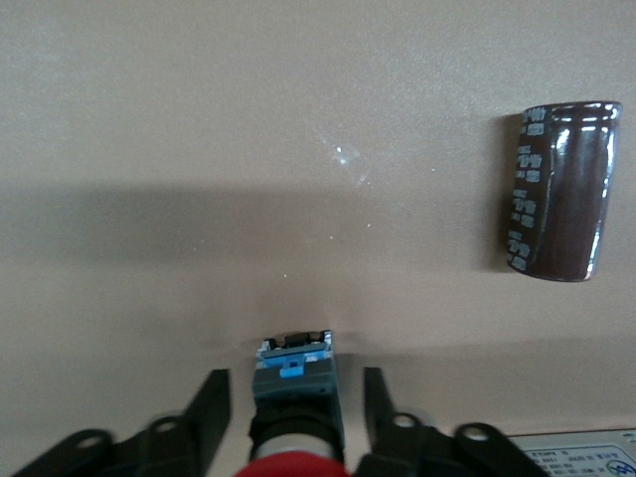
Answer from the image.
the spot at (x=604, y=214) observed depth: 13.0 cm
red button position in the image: (x=295, y=437)
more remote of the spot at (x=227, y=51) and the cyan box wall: not in this picture
